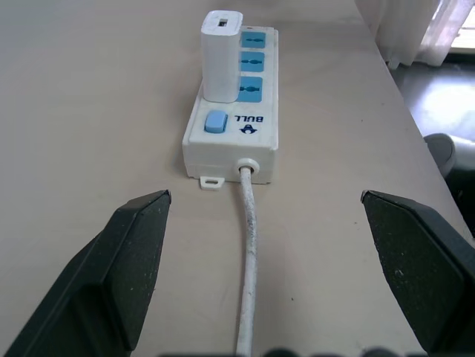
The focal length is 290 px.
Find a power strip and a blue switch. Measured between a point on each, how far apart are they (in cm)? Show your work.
Power strip: at (230, 137), depth ~ 17.8 cm
Blue switch: at (217, 119), depth ~ 18.3 cm
Offset in the image plane ~ 1.5 cm
Depth offset = 18.3 - 17.8 = 0.5 cm
Straight-line distance = sqrt(offset in the image plane**2 + depth offset**2) = sqrt(1.5**2 + 0.5**2) = 1.6 cm
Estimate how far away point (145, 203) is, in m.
0.083
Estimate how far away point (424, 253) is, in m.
0.069
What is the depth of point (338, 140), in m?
0.234
